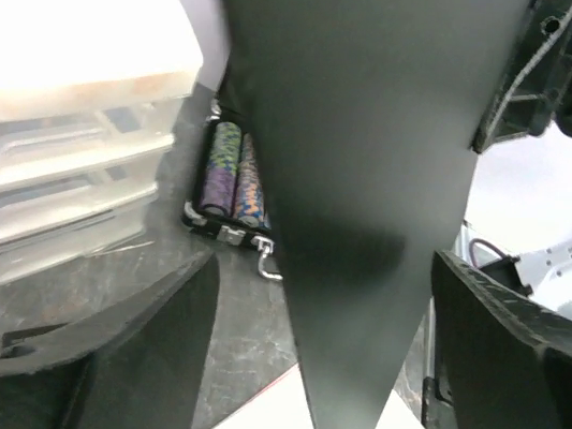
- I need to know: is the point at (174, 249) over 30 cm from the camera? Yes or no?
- Yes
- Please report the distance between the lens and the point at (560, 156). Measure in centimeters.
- Roughly 75.3 cm
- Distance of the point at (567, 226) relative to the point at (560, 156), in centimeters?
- Roughly 15.3 cm
